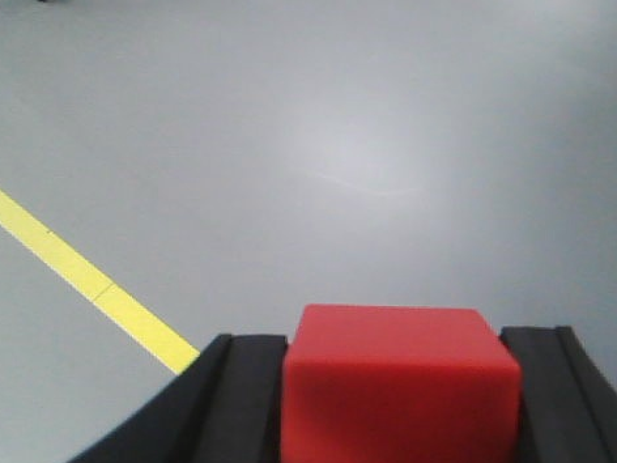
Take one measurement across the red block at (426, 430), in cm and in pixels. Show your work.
Physical size ~ 3.6 cm
Edges: (283, 430), (515, 430)
Apparent size = 515 - 283 = 232 px
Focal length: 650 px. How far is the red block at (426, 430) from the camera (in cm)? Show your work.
Depth = focal length * physical size / apparent size = 650 * 3.6 / 232 = 10.1 cm
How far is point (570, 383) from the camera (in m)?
0.102
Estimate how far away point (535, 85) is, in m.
1.560
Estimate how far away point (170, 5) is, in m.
1.717
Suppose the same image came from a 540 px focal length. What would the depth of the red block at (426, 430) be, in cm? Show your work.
Depth = focal length * physical size / apparent size = 540 * 3.6 / 232 = 8.4 cm
